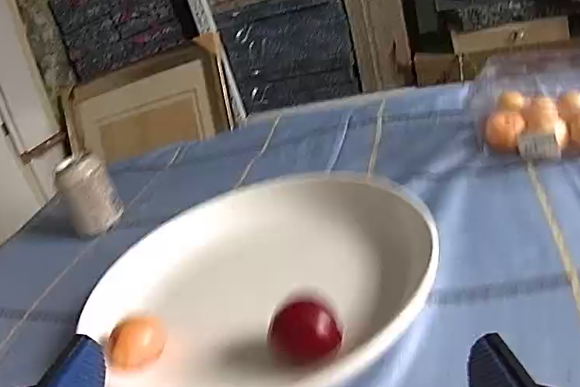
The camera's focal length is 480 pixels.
* **the red fruit at pixel (305, 331) - width (m):** 0.04
* **distant one of the red fruit at pixel (305, 331), the white plate at pixel (293, 228):** white plate
* **point-to-point distance the small orange fruit at pixel (137, 341)–the white plate at pixel (293, 228) (m):** 0.17
